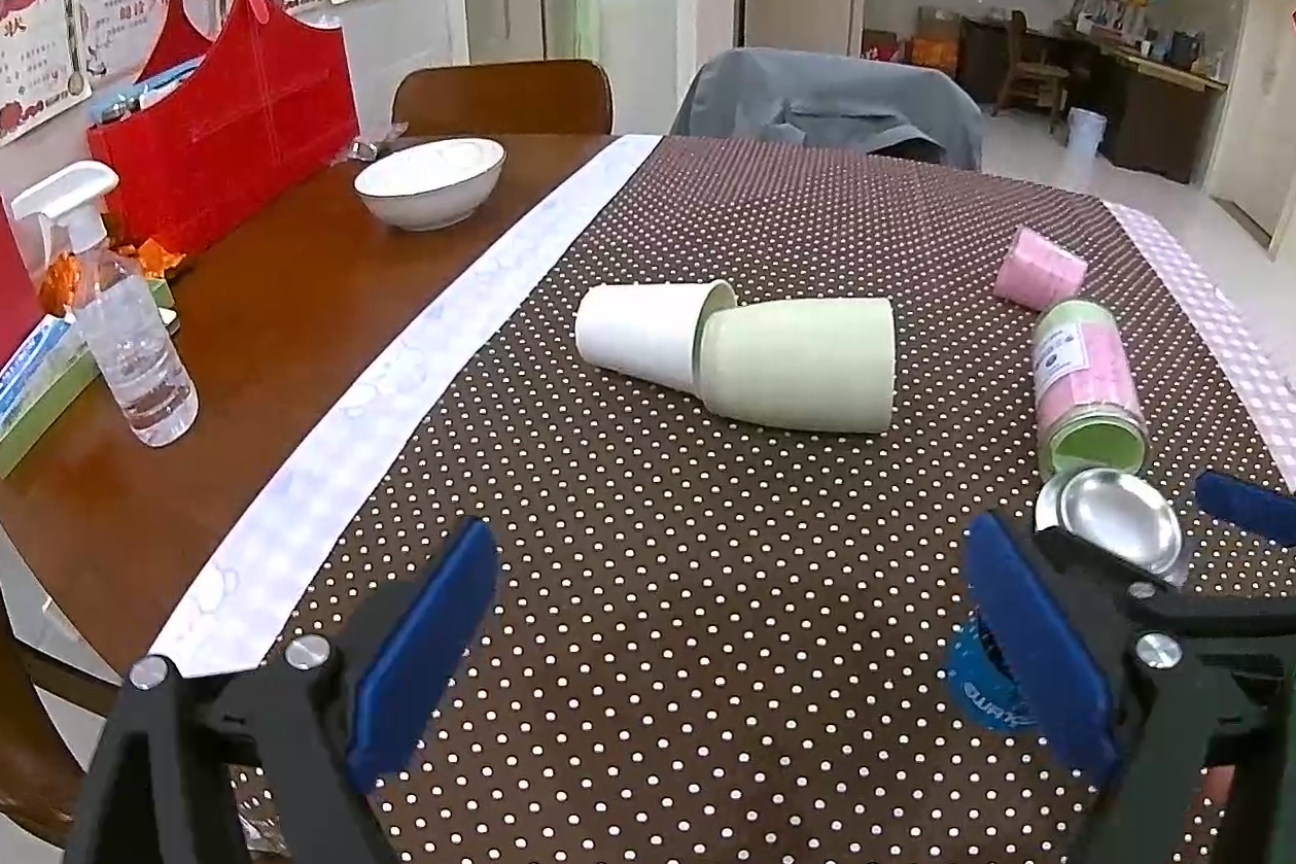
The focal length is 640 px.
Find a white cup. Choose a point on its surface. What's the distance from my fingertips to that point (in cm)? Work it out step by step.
Where the fingertips would meet: pixel (726, 514), depth: about 13.1 cm
White cup: pixel (629, 329), depth: about 37.6 cm
Forward = object depth - fingertip depth = 37.6 - 13.1 = 24.5 cm
Right of the fingertips: about -5.8 cm
Down from the fingertips: about -4.7 cm
Distance = sqrt(forward^2 + right^2 + down^2) = sqrt(24.5^2 + (-5.8)^2 + (-4.7)^2) = 25.6 cm
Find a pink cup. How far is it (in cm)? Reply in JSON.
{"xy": [1041, 273], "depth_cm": 46.5}
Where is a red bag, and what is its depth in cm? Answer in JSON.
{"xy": [269, 110], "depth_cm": 64.7}
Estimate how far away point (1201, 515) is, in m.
0.31
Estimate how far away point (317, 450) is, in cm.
33.8
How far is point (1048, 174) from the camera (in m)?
2.98
